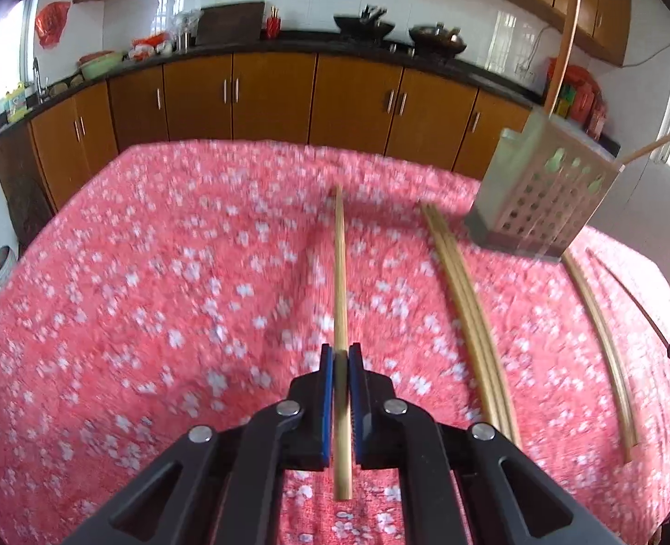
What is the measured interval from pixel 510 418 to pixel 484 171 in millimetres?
1554

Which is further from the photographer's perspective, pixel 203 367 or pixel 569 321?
pixel 569 321

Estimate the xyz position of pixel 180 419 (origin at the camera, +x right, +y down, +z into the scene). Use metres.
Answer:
(-0.080, 0.075, 0.116)

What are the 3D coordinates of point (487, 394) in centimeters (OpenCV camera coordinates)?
(9.2, 7.3, 14.1)

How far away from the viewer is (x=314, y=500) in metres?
0.099

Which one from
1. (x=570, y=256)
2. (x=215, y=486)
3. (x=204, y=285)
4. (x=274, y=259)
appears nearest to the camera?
(x=215, y=486)

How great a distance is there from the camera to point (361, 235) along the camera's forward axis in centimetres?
23.5

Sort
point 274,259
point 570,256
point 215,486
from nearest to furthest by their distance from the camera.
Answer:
point 215,486 < point 274,259 < point 570,256

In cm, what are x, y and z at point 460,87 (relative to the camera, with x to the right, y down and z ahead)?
(58.1, -87.7, 102.9)

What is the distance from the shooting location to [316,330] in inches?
6.55

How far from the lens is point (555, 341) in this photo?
180 mm

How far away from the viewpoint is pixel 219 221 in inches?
8.91

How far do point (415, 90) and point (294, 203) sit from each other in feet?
3.919

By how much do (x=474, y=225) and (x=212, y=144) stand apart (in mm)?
343

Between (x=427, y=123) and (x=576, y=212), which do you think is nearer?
(x=576, y=212)

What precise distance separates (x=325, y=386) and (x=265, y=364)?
70 mm

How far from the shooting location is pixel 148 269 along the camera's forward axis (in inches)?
7.07

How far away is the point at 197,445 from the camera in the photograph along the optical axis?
0.188ft

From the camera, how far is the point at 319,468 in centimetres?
6.3

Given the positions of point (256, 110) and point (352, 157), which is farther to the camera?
point (256, 110)

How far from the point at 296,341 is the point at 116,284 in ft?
0.477

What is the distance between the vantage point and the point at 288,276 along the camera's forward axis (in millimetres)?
193

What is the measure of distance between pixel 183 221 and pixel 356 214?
0.514 feet
